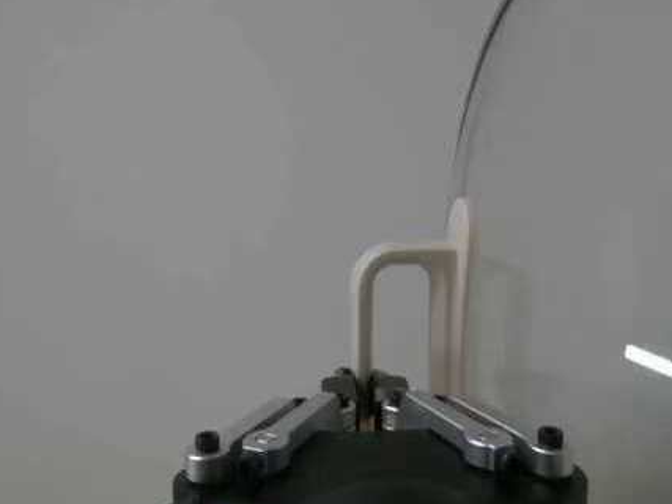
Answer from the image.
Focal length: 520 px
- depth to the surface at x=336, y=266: 23.1 inches
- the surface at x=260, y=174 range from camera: 23.0 inches
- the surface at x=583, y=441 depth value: 22.3 inches
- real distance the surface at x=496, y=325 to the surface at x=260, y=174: 12.2 inches
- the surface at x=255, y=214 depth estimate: 23.3 inches
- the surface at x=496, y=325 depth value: 22.2 inches
